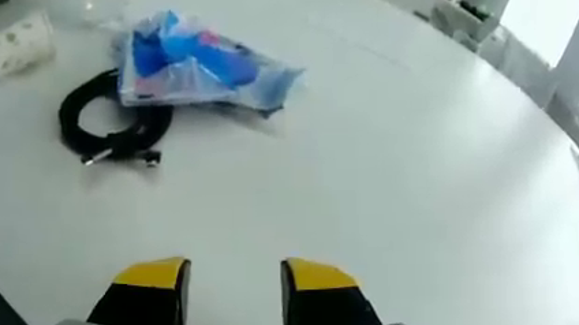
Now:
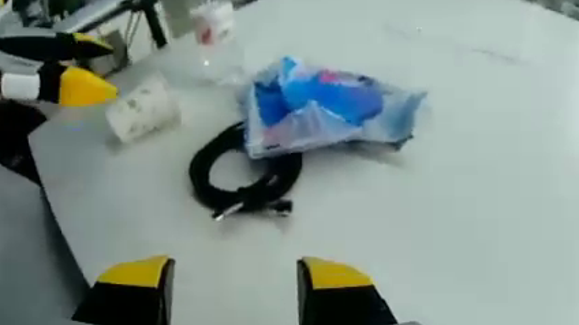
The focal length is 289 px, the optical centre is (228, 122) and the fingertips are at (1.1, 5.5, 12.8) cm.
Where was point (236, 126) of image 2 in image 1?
[111, 72]
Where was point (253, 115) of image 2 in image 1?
[128, 63]
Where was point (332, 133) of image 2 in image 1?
[206, 92]
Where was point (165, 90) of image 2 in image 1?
[46, 27]
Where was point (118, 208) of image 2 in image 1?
out of view
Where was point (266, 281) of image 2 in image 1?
[129, 229]
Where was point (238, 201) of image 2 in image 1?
[107, 147]
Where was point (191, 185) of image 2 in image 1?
[60, 126]
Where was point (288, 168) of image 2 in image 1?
[158, 120]
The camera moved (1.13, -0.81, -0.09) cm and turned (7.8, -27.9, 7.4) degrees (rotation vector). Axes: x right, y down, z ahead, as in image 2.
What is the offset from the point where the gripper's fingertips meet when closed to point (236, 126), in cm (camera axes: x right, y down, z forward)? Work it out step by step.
Same point in image 1: (111, 72)
Lens distortion: too large to triangulate
Depth ≈ 30.9 cm
Right of the camera = (x - centre x) × depth / focal length = (236 - 228) × 30.9 / 289 = 0.9 cm
Down from the camera = (y - centre y) × depth / focal length = (126 - 122) × 30.9 / 289 = 0.4 cm
Offset = (right, down, depth) - fingertips = (0.9, 0.4, 30.9) - (1.1, 5.5, 12.8) = (-0.2, -5.1, 18.1) cm
Is that point where the fingertips would close? no
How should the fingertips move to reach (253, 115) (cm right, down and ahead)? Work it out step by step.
Same point in image 1: (128, 63)
Lens distortion: too large to triangulate
Depth ≈ 29.3 cm
Right of the camera = (x - centre x) × depth / focal length = (253 - 228) × 29.3 / 289 = 2.5 cm
Down from the camera = (y - centre y) × depth / focal length = (115 - 122) × 29.3 / 289 = -0.7 cm
Offset = (right, down, depth) - fingertips = (2.5, -0.7, 29.3) - (1.1, 5.5, 12.8) = (1.4, -6.2, 16.5) cm
Is that point where the fingertips would close? no
